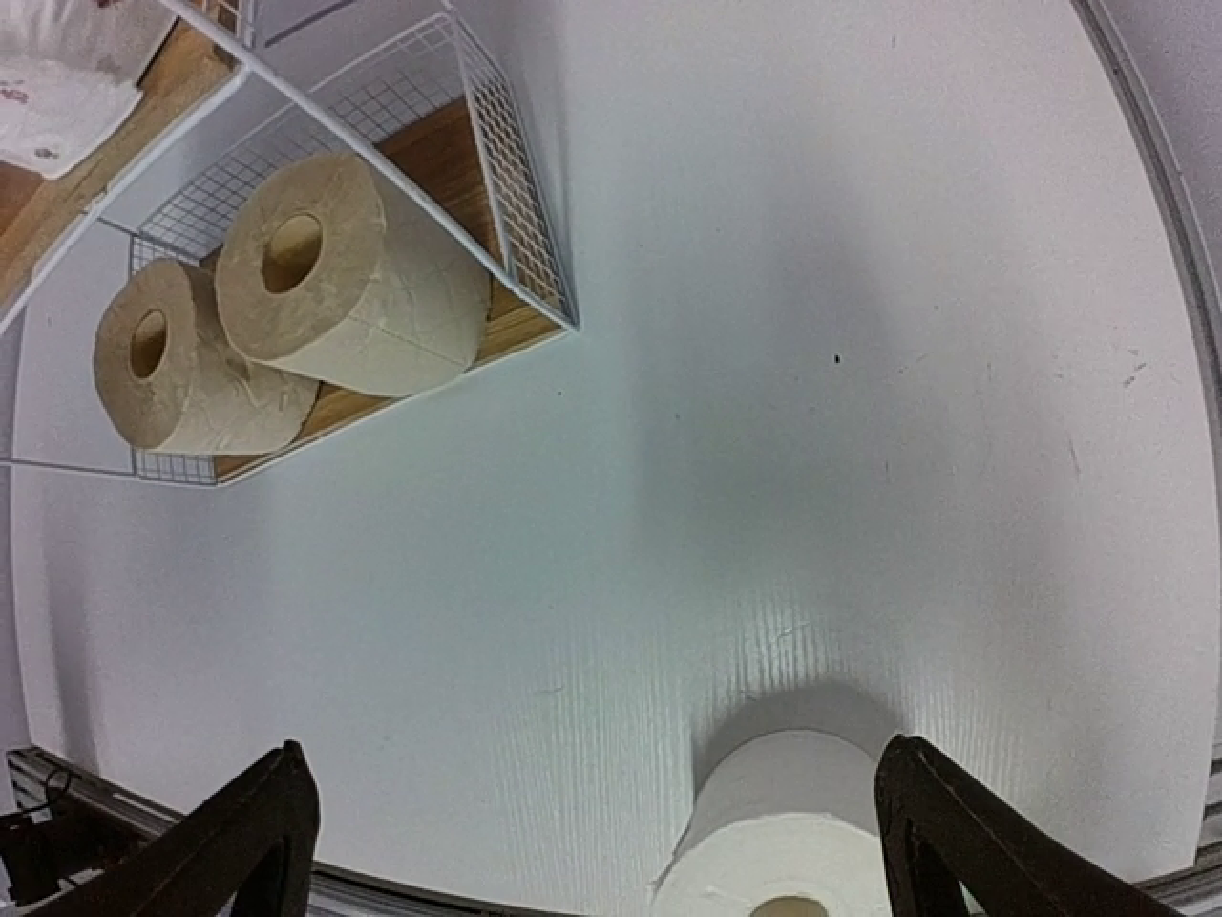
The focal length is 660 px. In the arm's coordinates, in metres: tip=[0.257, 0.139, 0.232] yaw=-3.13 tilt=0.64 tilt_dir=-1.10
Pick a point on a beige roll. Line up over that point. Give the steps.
Beige roll: pixel (176, 390)
Where the gripper would land: (743, 609)
Offset right in the image ≈ -0.273 m
Offset up in the image ≈ 0.113 m
Image right, in the arm's axes = (cos(yaw), sin(yaw)) = (cos(-3.13), sin(-3.13)) = (-1.000, -0.012)
Image up, in the arm's axes = (-sin(yaw), cos(yaw)) = (0.012, -1.000)
Move = offset right · image right + offset up · image up = -0.273 · (-1.000, -0.012) + 0.113 · (0.012, -1.000) = (0.274, -0.110) m
Target = tip + move = (0.257, 0.139) + (0.274, -0.110) = (0.531, 0.029) m
Distance to move = √(0.274² + (-0.110)²) = 0.295 m
Lined up before the move (within 0.02 m)? 0.295 ≥ 0.02, so no
